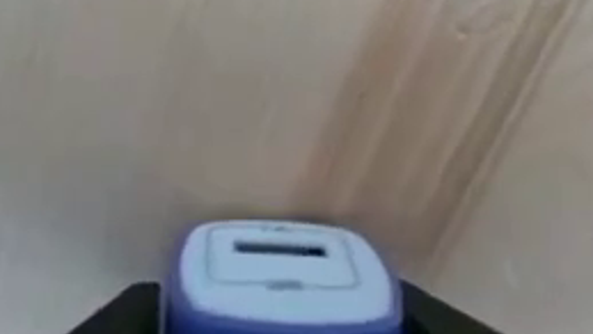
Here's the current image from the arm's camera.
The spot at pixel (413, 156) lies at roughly 11 cm from the camera.
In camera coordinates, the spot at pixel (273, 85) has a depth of 10 cm.
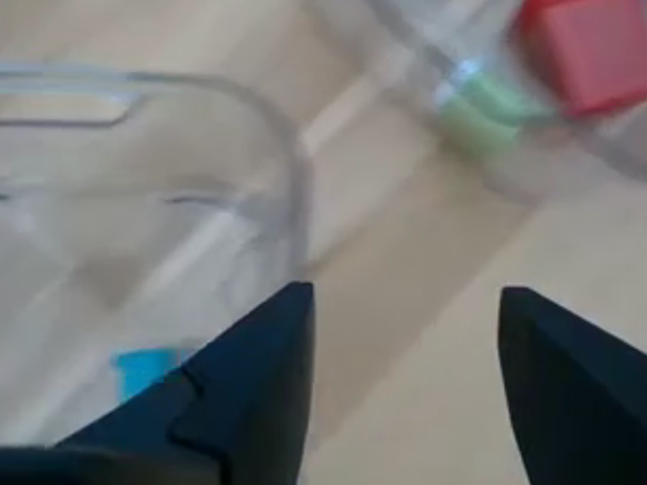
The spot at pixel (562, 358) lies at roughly 8 cm from the camera.
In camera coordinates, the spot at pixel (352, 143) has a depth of 29 cm.
